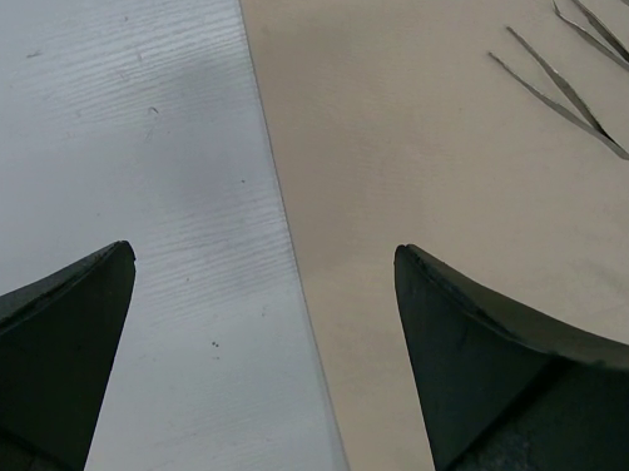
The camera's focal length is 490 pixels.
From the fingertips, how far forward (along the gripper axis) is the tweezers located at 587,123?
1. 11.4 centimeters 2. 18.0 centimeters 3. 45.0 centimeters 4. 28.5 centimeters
2
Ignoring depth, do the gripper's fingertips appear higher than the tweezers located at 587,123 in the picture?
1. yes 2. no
2
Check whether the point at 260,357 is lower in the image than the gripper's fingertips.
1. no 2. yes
2
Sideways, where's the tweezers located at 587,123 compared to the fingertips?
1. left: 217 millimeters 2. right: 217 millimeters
2
